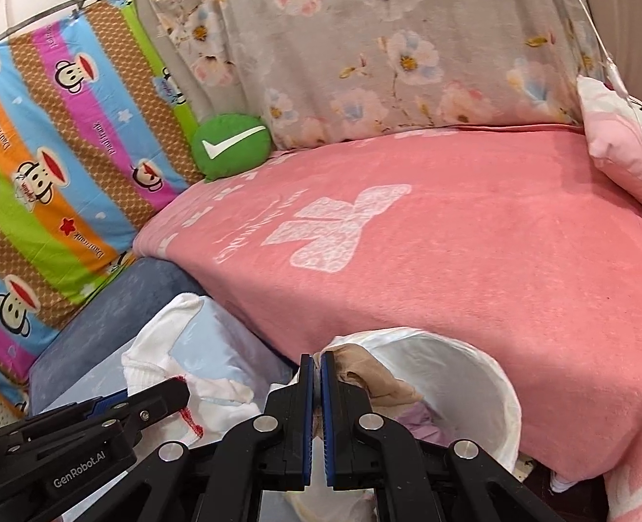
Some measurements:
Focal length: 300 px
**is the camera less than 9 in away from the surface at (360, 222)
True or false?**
false

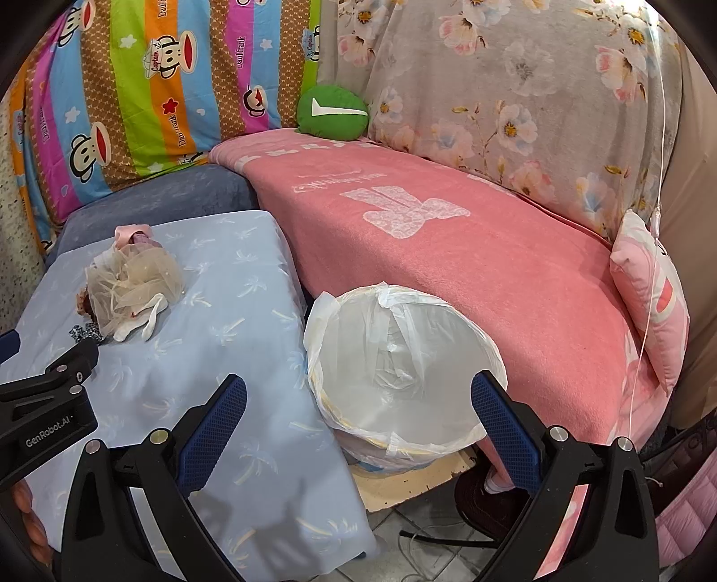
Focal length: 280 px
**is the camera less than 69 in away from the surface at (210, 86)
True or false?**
true

